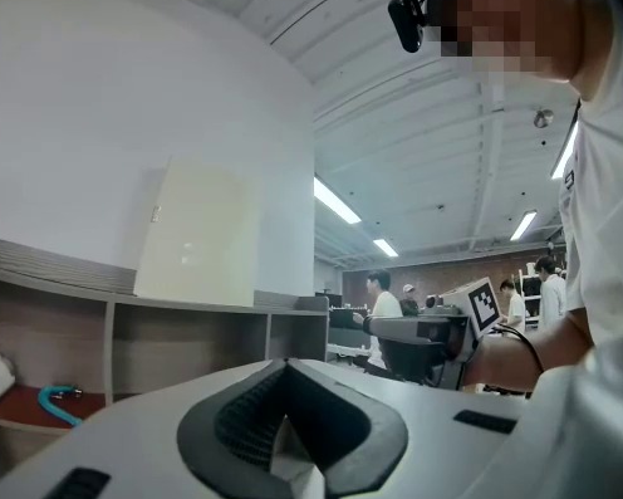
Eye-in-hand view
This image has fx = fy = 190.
<question>So how far away from us is the board at (196,235) in this picture?</question>
<answer>Maybe 353mm.</answer>
<question>So how far away from us is pixel (379,121) in this picture?</question>
<answer>Maybe 1621mm.</answer>
<question>So how far away from us is pixel (425,357) in this picture?</question>
<answer>Maybe 226mm.</answer>
<question>So how far away from us is pixel (135,206) in this picture?</question>
<answer>Maybe 316mm.</answer>
<question>So how far away from us is pixel (305,267) in this picture?</question>
<answer>Maybe 783mm.</answer>
<question>So how far away from us is pixel (366,133) in this picture?</question>
<answer>Maybe 1781mm.</answer>
<question>Depth-wise, which is further back, pixel (305,269) or pixel (319,226)?</question>
<answer>That's pixel (319,226).</answer>
